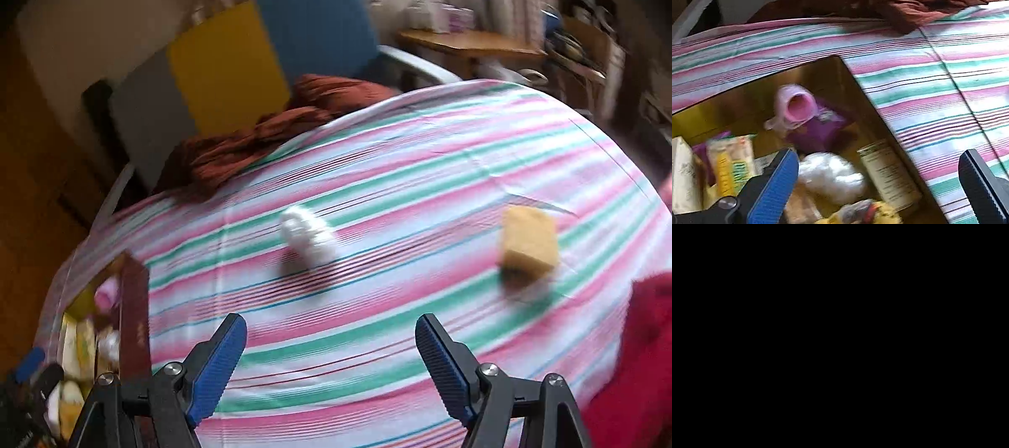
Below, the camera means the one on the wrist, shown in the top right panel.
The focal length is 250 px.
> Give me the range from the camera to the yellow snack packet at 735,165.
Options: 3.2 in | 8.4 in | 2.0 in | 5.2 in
8.4 in
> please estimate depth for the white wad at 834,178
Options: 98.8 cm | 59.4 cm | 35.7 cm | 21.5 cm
21.5 cm
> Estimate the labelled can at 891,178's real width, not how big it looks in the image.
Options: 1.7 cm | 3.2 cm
3.2 cm
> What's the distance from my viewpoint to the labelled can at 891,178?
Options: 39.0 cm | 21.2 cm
21.2 cm
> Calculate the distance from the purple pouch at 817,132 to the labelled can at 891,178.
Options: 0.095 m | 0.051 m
0.095 m
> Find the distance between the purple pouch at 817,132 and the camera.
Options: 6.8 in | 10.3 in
10.3 in
